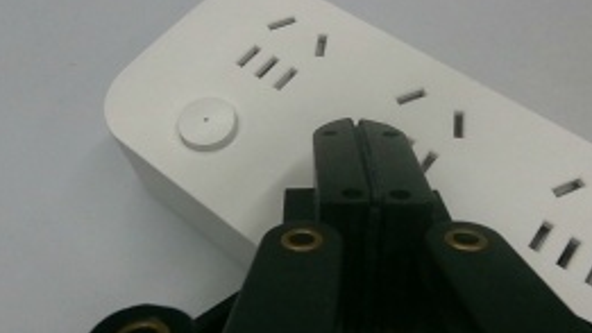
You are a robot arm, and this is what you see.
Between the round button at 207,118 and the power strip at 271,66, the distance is 24 millimeters.
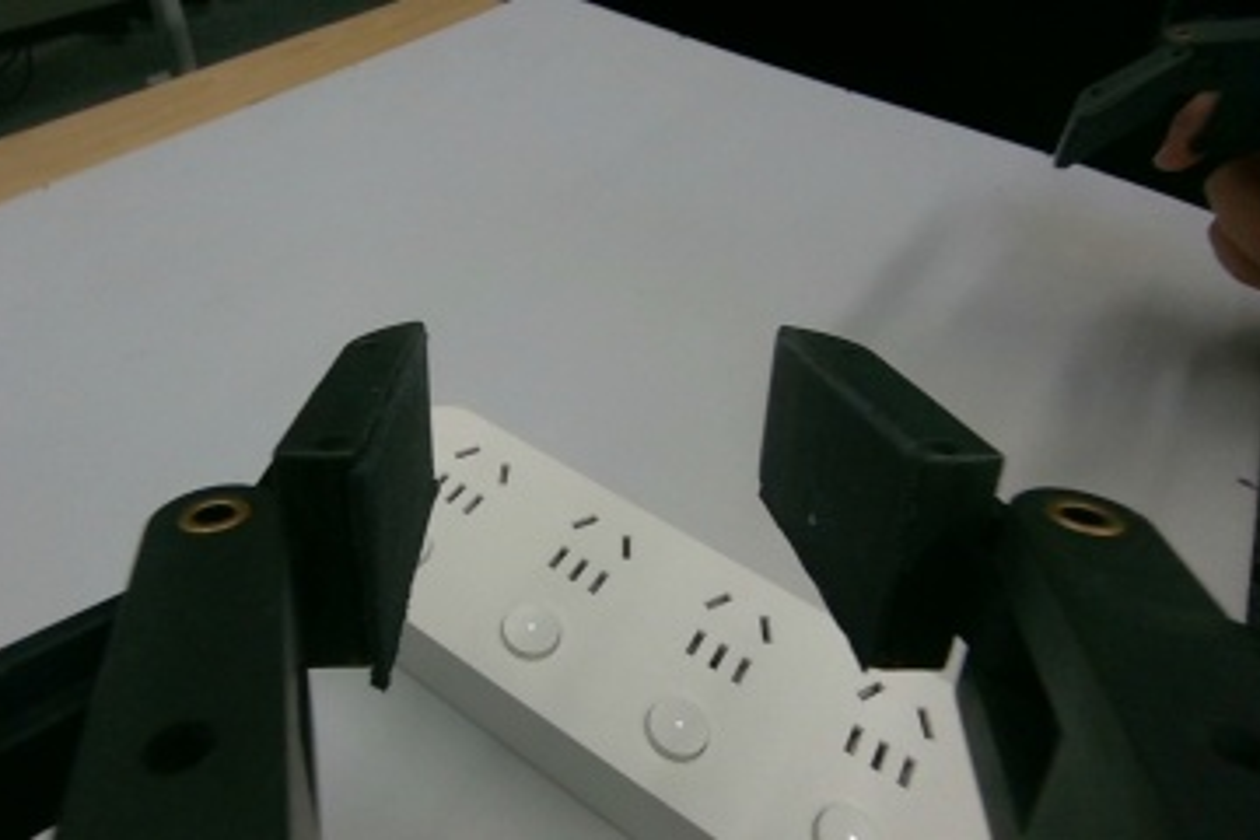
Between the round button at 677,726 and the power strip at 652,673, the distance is 14 millimeters.
